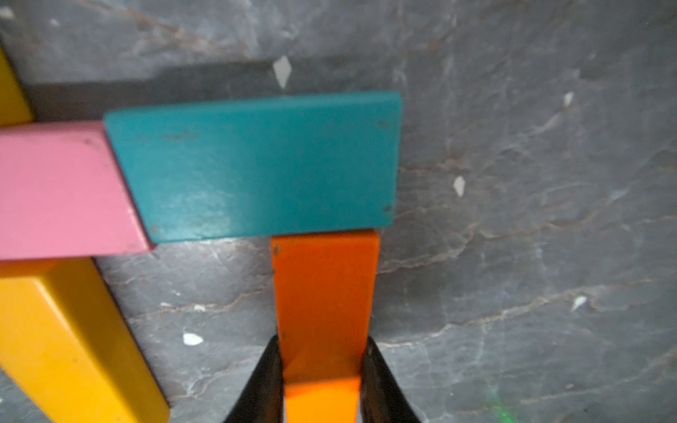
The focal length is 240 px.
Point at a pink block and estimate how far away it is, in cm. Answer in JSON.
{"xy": [67, 206], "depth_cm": 5.4}
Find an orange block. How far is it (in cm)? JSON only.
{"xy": [323, 265], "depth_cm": 6.5}
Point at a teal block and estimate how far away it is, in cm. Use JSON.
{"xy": [238, 194], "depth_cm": 5.4}
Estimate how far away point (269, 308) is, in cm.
9.0
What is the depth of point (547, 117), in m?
0.07
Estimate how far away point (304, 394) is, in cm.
8.9
